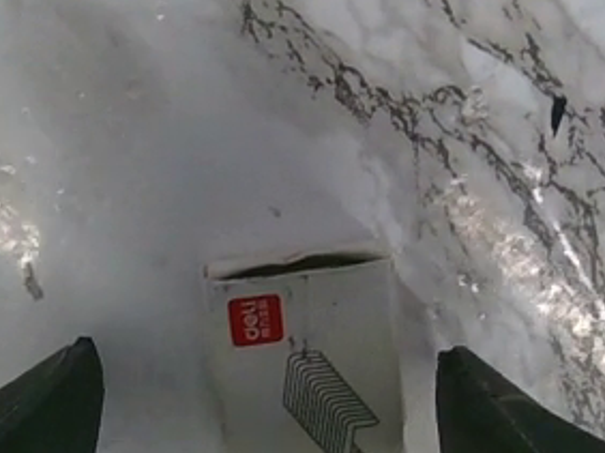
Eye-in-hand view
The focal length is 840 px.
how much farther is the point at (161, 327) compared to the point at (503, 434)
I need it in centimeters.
approximately 5.1 centimetres
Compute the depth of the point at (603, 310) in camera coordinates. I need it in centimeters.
approximately 15.7 centimetres
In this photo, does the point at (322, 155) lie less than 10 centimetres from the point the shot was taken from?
nope
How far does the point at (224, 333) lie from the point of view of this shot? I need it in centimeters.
approximately 13.6 centimetres
